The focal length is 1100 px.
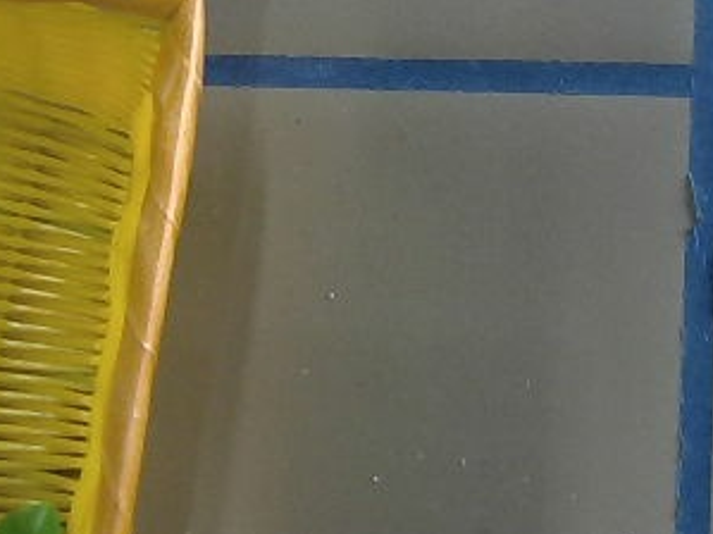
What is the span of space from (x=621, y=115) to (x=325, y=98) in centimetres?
9.2

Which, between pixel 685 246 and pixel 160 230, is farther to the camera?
pixel 685 246

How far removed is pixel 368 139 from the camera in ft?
1.123

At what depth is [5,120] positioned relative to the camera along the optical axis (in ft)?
1.182

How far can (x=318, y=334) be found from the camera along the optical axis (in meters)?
0.347

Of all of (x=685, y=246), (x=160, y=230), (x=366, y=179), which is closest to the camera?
(x=160, y=230)

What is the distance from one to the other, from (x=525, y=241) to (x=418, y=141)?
4.5 cm

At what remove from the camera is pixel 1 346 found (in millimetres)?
363

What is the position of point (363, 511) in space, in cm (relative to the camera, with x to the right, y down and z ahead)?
(0.3, 7.4, 34.5)

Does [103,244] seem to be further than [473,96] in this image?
Yes

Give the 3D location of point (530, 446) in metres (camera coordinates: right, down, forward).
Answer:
(0.052, 0.054, 0.333)

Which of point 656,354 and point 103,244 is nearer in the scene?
point 656,354

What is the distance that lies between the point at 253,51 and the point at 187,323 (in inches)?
3.45

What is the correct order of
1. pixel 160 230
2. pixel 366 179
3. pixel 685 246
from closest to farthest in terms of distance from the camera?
pixel 160 230, pixel 685 246, pixel 366 179

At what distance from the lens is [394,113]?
340 millimetres

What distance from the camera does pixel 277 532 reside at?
1.151 ft

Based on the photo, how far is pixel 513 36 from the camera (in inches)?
13.06

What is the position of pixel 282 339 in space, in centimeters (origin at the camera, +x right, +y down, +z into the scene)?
(-2.2, 2.2, 34.9)

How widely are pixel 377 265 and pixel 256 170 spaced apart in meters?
0.049

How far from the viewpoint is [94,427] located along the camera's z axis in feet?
1.127

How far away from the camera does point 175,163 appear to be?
11.44 inches

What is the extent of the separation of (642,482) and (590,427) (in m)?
0.022

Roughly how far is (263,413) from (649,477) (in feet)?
0.391
